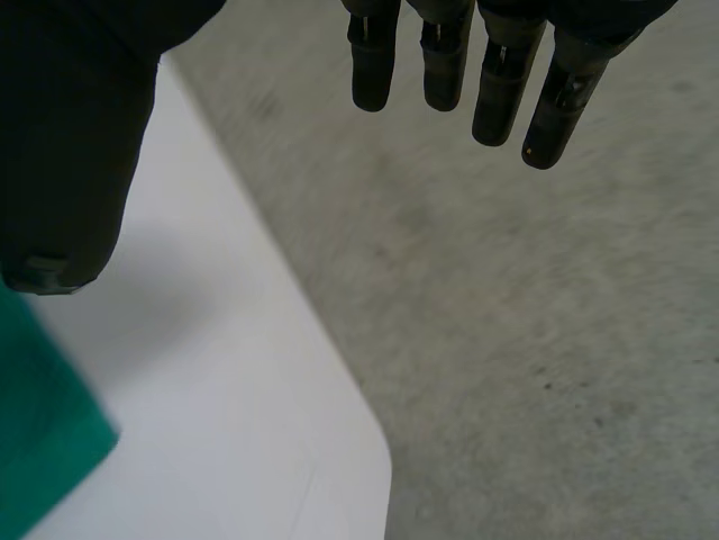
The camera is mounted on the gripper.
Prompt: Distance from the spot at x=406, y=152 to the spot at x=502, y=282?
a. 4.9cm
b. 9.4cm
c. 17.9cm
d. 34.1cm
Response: c

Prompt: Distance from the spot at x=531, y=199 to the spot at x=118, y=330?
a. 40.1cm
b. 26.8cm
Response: a

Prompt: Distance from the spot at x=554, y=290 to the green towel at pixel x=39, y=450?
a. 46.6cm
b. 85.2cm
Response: a

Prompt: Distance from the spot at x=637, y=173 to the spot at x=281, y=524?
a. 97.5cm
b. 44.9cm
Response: b

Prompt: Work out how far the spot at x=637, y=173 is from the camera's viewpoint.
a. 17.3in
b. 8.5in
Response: a

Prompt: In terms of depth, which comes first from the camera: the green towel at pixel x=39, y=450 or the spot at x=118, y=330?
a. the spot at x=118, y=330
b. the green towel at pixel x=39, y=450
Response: b

